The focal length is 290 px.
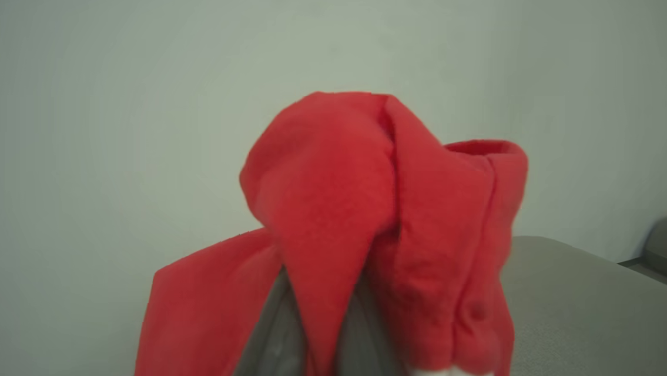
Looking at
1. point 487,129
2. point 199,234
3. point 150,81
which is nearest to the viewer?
point 150,81

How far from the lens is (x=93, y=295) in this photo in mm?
554

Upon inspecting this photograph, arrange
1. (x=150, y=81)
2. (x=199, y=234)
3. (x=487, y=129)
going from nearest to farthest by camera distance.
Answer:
(x=150, y=81)
(x=199, y=234)
(x=487, y=129)

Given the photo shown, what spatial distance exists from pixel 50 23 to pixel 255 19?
0.308m

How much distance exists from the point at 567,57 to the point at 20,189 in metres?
1.185

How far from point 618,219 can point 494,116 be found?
720 mm

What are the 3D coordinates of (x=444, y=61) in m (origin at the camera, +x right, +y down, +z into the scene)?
(0.236, -0.268, 0.635)

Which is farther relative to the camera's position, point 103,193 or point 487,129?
point 487,129

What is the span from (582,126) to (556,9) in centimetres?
32.6

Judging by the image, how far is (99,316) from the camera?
0.568m

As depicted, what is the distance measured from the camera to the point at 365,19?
22.31 inches

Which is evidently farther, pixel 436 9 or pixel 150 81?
pixel 436 9

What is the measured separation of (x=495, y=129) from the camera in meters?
0.715

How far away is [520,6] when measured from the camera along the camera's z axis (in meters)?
0.646

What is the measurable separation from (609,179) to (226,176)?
1.141 meters

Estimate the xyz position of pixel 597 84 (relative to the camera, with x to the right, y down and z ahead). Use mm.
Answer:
(693, -273, 751)

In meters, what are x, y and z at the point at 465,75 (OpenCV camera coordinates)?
(0.292, -0.249, 0.658)

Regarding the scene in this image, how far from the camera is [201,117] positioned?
0.531 metres

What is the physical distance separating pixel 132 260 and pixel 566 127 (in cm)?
111.2

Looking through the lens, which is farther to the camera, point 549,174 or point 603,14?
point 549,174

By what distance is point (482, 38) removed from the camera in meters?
0.645

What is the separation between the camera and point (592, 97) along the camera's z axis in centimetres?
76.5

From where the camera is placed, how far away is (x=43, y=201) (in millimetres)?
488
